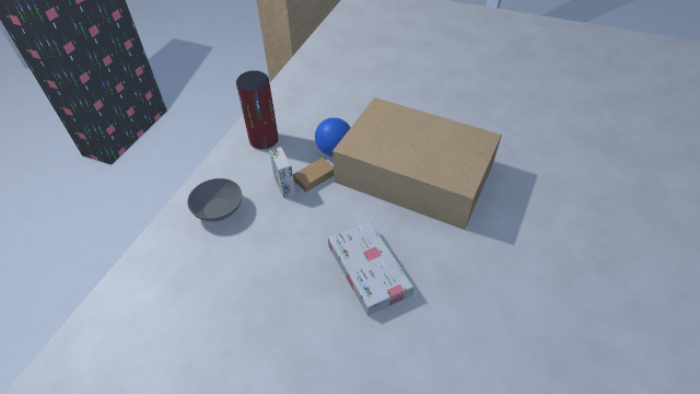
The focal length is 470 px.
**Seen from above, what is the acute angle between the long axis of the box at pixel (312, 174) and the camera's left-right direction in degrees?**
40

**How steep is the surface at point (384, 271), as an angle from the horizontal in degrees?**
0

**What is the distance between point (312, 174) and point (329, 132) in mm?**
75

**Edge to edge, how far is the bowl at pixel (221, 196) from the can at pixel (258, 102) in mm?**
104

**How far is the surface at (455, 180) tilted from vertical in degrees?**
90

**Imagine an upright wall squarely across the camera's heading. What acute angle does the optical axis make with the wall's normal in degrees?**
48

